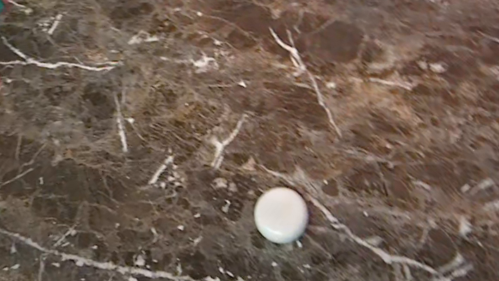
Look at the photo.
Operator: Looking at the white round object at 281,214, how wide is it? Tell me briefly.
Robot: 50 millimeters wide.
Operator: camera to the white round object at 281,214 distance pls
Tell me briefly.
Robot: Estimated at 442 millimeters.
